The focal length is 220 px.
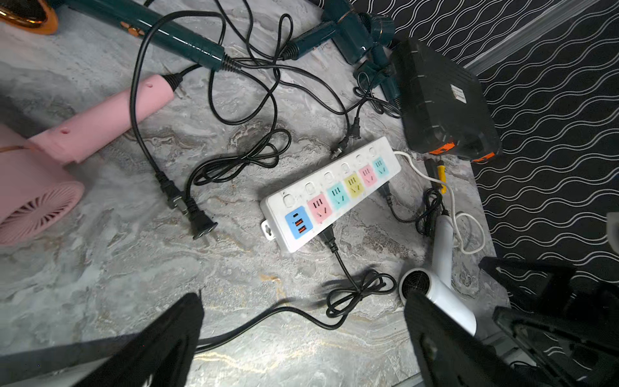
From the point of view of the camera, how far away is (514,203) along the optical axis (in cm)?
63.1

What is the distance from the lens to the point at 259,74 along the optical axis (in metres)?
0.369

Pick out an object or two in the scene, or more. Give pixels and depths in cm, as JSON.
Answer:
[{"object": "blow dryers", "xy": [181, 42], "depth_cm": 27.3}]

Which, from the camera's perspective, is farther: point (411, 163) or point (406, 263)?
point (411, 163)

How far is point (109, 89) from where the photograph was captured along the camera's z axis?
0.837 feet

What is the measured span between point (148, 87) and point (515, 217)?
89.4 centimetres

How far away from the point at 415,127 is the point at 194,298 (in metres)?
0.546

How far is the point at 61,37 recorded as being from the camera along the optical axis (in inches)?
9.65

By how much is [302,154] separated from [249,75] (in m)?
0.140

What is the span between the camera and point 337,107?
44.2 centimetres

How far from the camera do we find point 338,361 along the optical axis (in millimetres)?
304

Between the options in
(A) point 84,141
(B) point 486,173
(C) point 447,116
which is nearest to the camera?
(A) point 84,141

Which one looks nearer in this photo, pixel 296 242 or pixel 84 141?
pixel 84 141

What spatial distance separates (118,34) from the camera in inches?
10.81

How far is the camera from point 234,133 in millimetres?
318

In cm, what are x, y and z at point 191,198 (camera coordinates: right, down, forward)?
(-13.7, 1.7, 26.2)

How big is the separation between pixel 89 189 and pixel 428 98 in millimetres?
603

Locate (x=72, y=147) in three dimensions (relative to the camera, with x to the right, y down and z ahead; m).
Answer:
(-0.207, -0.029, 0.192)
